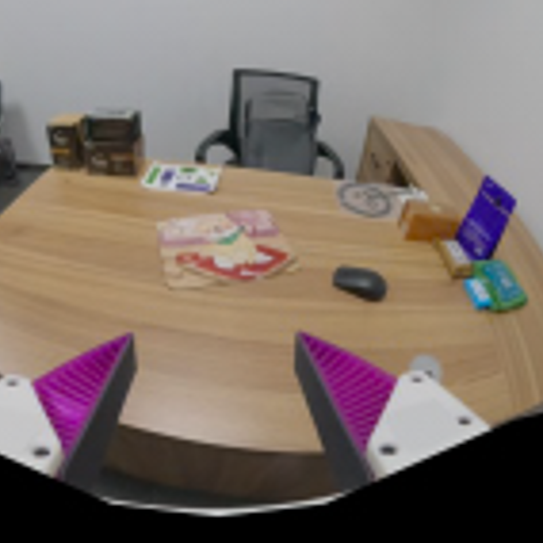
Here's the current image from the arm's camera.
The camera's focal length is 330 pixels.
Prompt: Which one is closer to the lens, the black office chair seen at (269,124) or the light wooden table seen at (97,265), in this image?
Response: light wooden table

Prompt: which of the small dark mouse seen at (361,281) and point (445,219) does the camera see from farther away
Response: point (445,219)

Prompt: I'm trying to figure out if point (292,170) or point (59,131) is closer to the camera. Which?
Response: point (59,131)

Prompt: Say the depth of point (449,307). Answer in inches. A rough figure will do.
Response: 25

Prompt: Find the depth of point (204,361). Answer in inches. A rough figure will do.
Response: 19

Prompt: between point (300,281) and point (151,422) which is further from camera
Response: point (300,281)

Prompt: In the actual world, the small dark mouse seen at (361,281) is how far from the black office chair seen at (269,124) (inches)? A rough figure will do.
Response: 39

